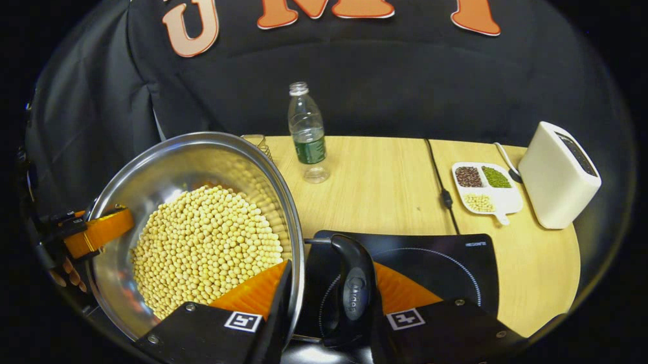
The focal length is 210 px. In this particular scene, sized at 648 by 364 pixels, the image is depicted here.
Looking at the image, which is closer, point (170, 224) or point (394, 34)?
point (170, 224)

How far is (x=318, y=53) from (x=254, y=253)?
48.2 cm

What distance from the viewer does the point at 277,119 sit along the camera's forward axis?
1.968 feet

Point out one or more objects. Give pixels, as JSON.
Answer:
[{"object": "light wooden table", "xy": [384, 185]}, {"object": "black glass induction cooktop", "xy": [456, 263]}]

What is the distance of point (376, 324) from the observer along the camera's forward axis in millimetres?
67

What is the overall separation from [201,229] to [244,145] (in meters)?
0.12

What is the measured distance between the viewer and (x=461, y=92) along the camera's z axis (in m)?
0.37

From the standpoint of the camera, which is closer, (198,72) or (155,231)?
(155,231)

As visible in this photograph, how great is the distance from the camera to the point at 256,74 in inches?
18.44

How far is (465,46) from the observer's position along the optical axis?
271 millimetres

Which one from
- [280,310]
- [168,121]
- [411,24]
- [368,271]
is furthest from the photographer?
[168,121]

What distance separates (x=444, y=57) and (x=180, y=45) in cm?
65.9

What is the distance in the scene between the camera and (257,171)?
0.570 feet

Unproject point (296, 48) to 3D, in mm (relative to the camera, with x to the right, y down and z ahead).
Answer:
(-68, -371, 408)

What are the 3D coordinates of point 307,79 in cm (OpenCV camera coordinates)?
(-4.2, -29.3, 46.5)

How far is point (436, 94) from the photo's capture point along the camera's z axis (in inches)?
15.62

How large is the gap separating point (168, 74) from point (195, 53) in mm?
113

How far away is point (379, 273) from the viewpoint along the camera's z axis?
0.385 ft
